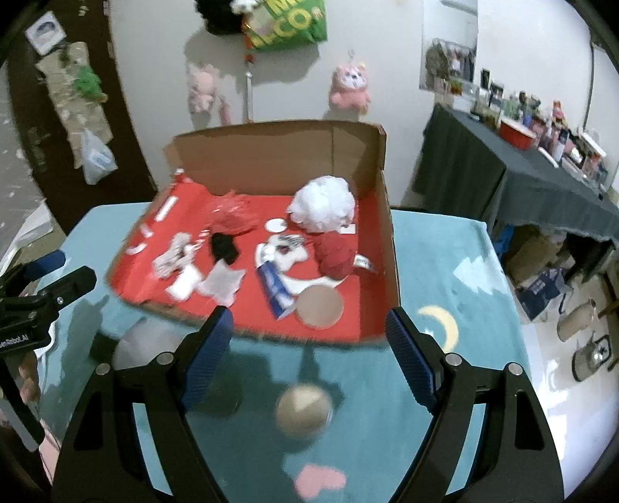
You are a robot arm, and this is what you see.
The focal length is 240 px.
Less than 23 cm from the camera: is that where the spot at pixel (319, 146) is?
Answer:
no
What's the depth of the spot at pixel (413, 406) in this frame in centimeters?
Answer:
about 18.1 cm
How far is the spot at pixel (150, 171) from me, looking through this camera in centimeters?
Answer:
about 143.2 cm
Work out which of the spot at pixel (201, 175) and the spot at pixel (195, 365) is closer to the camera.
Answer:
the spot at pixel (195, 365)
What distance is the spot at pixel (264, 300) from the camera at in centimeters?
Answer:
about 27.4 cm
